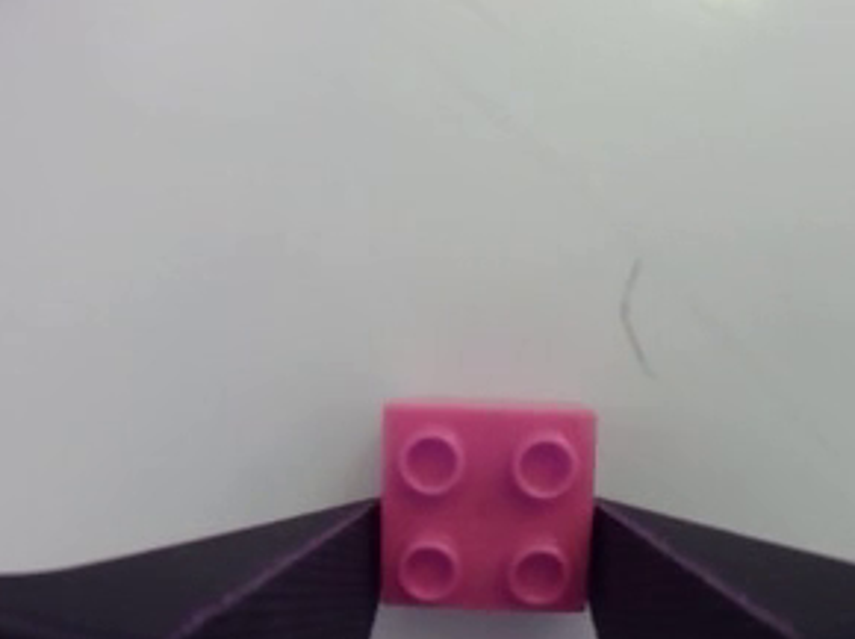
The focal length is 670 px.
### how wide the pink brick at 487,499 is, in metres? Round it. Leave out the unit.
0.03

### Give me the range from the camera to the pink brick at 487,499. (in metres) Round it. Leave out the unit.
0.10

